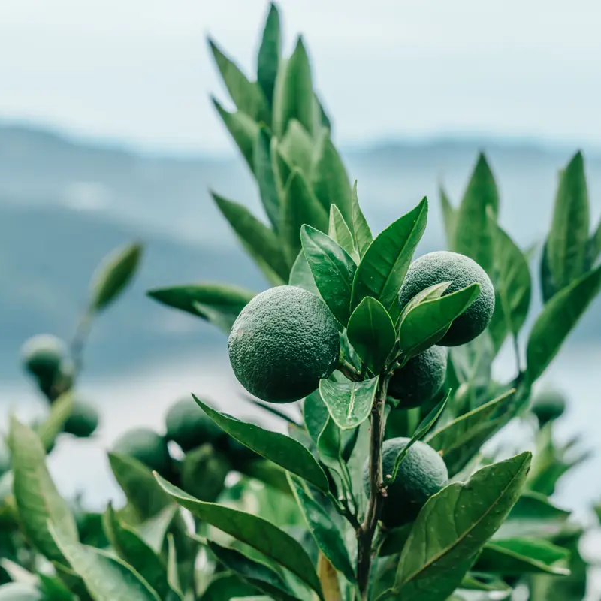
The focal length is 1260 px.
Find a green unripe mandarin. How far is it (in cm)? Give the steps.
Location: (283, 344)
Edge pixels: (258, 397), (310, 292)
Apparent size = √((310 − 258)² + (397 − 292)²) = 117 px
Physical size ≈ 4.7 cm
Distance = focal length × physical size / apparent size = 1260 × 4.7 / 117 = 50.6 cm
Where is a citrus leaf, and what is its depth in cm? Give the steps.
Location: (37, 493)
Edge pixels: (12, 416), (59, 560)
Apparent size = √((59 − 12)² + (560 − 416)²) = 151 px
Physical size ≈ 8.0 cm
Distance = focal length × physical size / apparent size = 1260 × 8.0 / 151 = 66.8 cm
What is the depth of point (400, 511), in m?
0.560
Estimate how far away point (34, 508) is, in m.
0.666
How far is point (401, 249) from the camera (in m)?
0.506
